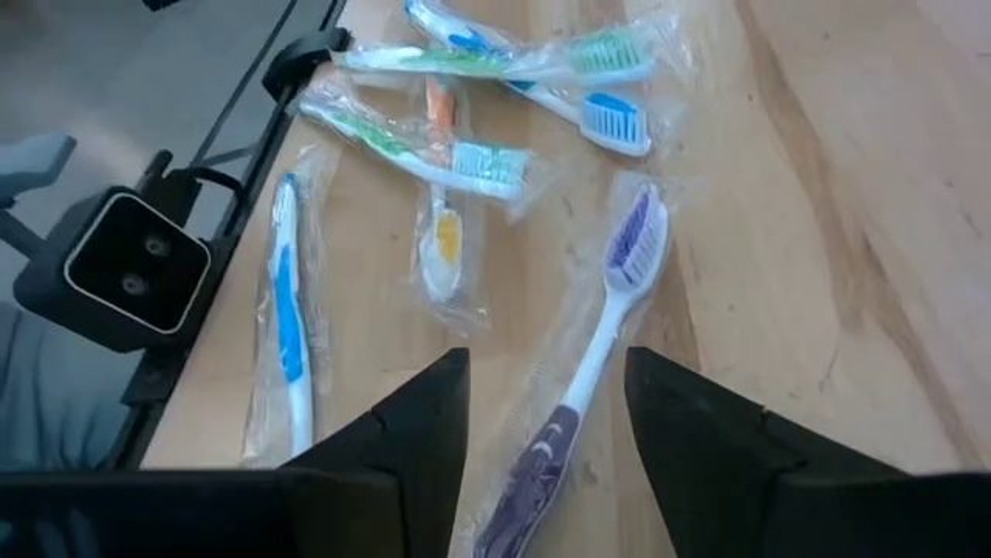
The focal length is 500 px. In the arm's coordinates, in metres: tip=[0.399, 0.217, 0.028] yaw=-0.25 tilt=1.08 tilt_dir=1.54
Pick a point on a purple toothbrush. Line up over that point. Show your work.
Purple toothbrush: at (603, 335)
Spot straight below the gripper: (578, 415)
Offset right in the image ≈ 0.009 m
Offset up in the image ≈ 0.022 m
Image right, in the arm's axes = (cos(yaw), sin(yaw)) = (cos(-0.25), sin(-0.25)) = (0.969, -0.247)
Image up, in the arm's axes = (-sin(yaw), cos(yaw)) = (0.247, 0.969)
Move = offset right × image right + offset up × image up = 0.009 × (0.969, -0.247) + 0.022 × (0.247, 0.969) = (0.014, 0.019) m
Target = tip + move = (0.399, 0.217) + (0.014, 0.019) = (0.413, 0.236) m
Distance to move = √(0.014² + 0.019²) = 0.024 m
Already lined up (within 0.02 m)? 0.024 ≥ 0.02, so no
